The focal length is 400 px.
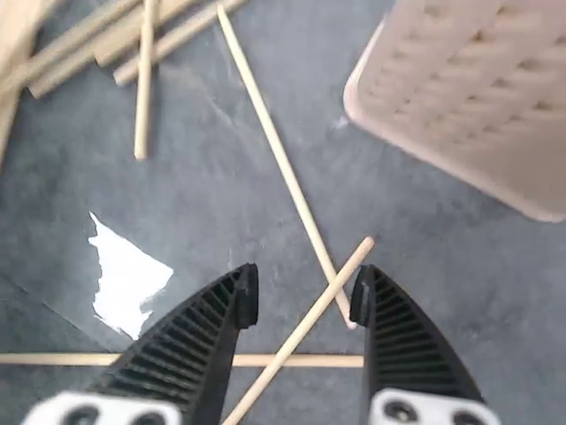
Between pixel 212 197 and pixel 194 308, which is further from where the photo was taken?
pixel 212 197

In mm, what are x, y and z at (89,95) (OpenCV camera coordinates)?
(-111, -65, 221)

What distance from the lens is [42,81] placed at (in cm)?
21.4

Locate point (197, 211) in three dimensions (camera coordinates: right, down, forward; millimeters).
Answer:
(-52, -1, 220)

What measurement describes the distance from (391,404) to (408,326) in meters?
0.030

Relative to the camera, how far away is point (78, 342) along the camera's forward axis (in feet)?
0.705

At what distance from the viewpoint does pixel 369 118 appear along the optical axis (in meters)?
0.221

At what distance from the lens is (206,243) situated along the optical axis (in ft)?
0.718

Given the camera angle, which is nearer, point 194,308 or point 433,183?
point 194,308

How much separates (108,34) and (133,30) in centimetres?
1.4

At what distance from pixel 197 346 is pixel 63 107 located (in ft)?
0.608

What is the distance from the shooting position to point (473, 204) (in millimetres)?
225

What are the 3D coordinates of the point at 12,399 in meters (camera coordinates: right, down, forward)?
(-0.151, 0.101, 0.213)

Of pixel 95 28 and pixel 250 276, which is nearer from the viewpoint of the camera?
pixel 250 276

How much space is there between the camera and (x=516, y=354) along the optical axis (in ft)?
0.726

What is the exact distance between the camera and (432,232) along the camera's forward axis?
0.731ft

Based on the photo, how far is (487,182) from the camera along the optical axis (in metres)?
0.218

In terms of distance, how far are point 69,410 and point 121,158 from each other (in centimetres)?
17.3

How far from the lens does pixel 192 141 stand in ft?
0.727

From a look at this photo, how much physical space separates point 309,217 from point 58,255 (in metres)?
0.137

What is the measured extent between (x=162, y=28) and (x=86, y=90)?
2.14 inches
